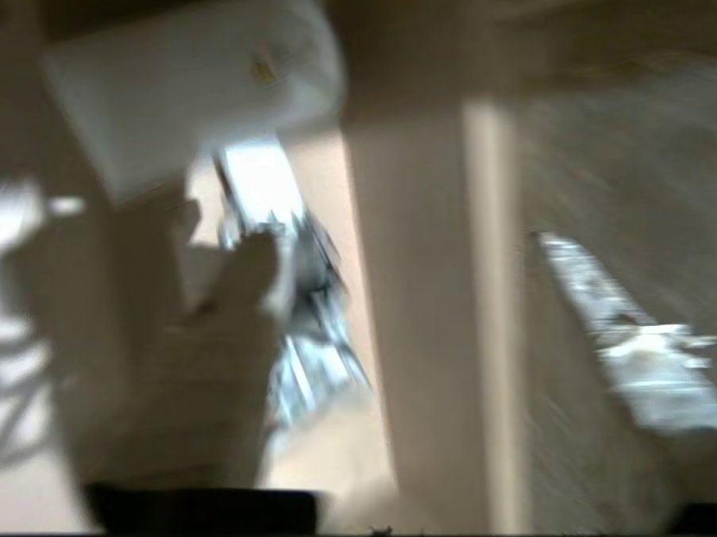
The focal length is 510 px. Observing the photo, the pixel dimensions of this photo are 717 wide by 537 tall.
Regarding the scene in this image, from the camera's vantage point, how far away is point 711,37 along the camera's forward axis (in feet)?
0.70

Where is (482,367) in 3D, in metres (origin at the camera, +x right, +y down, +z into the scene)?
(0.068, 0.055, 0.279)

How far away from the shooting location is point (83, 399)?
0.28 meters

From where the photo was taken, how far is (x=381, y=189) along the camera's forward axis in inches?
12.08

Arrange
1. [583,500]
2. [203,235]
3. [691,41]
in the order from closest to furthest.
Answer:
[691,41] < [203,235] < [583,500]

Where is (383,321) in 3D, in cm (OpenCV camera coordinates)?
(1.7, 3.6, 34.7)

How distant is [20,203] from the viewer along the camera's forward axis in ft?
0.80

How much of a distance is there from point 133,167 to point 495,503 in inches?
10.67

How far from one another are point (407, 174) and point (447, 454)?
18.3 centimetres

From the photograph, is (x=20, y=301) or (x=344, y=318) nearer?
(x=20, y=301)

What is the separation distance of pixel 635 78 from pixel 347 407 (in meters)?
0.27

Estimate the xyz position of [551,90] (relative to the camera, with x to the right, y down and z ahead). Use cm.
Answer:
(11.6, -10.6, 30.5)

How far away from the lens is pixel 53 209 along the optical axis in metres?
0.25

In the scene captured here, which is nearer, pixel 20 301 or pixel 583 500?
pixel 20 301

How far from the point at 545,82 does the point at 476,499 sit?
0.26m

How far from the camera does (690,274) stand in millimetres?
268

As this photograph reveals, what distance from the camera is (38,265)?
0.840ft

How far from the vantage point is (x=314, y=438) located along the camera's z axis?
353mm

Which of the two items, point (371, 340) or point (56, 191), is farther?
point (371, 340)

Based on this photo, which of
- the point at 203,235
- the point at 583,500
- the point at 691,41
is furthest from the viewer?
the point at 583,500

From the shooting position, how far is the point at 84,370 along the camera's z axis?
280 mm

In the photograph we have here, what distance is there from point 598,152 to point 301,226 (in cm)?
17.7

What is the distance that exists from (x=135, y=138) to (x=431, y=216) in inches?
5.94
